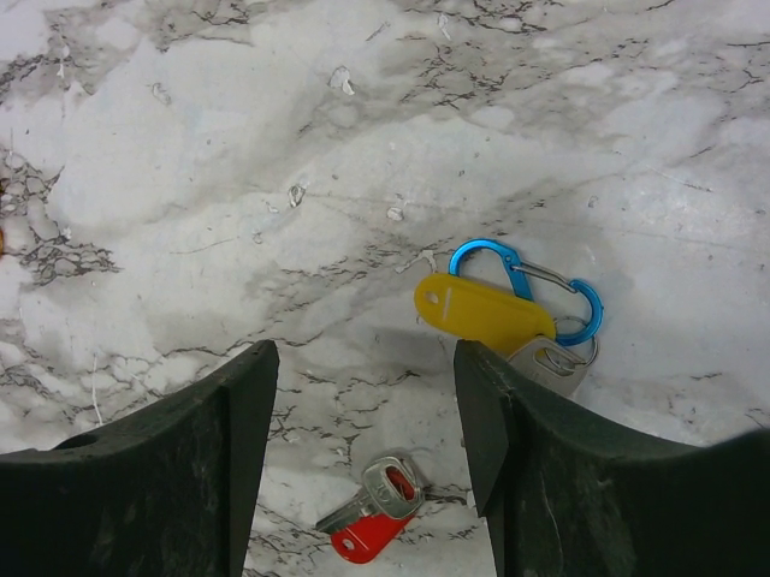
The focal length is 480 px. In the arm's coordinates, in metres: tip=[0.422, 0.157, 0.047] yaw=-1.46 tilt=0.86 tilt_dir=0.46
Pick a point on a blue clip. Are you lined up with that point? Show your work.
Blue clip: at (517, 269)
Going straight down, the gripper lands at: (397, 332)
Error right in the picture ~ 0.043 m
Error up in the picture ~ 0.023 m
Picture right, in the arm's axes = (cos(yaw), sin(yaw)) = (cos(-1.46), sin(-1.46)) = (0.111, -0.994)
Picture up, in the arm's axes = (-sin(yaw), cos(yaw)) = (0.994, 0.111)
Move = error right * picture right + error up * picture up = 0.043 * (0.111, -0.994) + 0.023 * (0.994, 0.111) = (0.028, -0.040) m
Target = tip + move = (0.422, 0.157) + (0.028, -0.040) = (0.450, 0.117) m
Distance to move = sqrt(0.028**2 + (-0.040)**2) = 0.049 m
Lined up (within 0.02 m)? 0.049 >= 0.02, so no
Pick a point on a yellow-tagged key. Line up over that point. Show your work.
Yellow-tagged key: at (474, 311)
Going straight down, the gripper lands at: (397, 332)
Error right in the picture ~ 0.030 m
Error up in the picture ~ 0.010 m
Picture right, in the arm's axes = (cos(yaw), sin(yaw)) = (cos(-1.46), sin(-1.46)) = (0.111, -0.994)
Picture up, in the arm's axes = (-sin(yaw), cos(yaw)) = (0.994, 0.111)
Move = error right * picture right + error up * picture up = 0.030 * (0.111, -0.994) + 0.010 * (0.994, 0.111) = (0.013, -0.029) m
Target = tip + move = (0.422, 0.157) + (0.013, -0.029) = (0.435, 0.128) m
Distance to move = sqrt(0.013**2 + (-0.029)**2) = 0.032 m
Lined up before moving (within 0.02 m)? 0.032 >= 0.02, so no
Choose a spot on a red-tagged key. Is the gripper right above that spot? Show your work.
Red-tagged key: at (362, 528)
Going straight down, the gripper lands at: (397, 332)
Error right in the picture ~ -0.016 m
Error up in the picture ~ -0.082 m
Picture right, in the arm's axes = (cos(yaw), sin(yaw)) = (cos(-1.46), sin(-1.46)) = (0.111, -0.994)
Picture up, in the arm's axes = (-sin(yaw), cos(yaw)) = (0.994, 0.111)
Move = error right * picture right + error up * picture up = -0.016 * (0.111, -0.994) + (-0.082) * (0.994, 0.111) = (-0.083, 0.007) m
Target = tip + move = (0.422, 0.157) + (-0.083, 0.007) = (0.339, 0.164) m
Distance to move = sqrt((-0.083)**2 + 0.007**2) = 0.083 m
Lined up (within 0.02 m)? 0.083 >= 0.02, so no
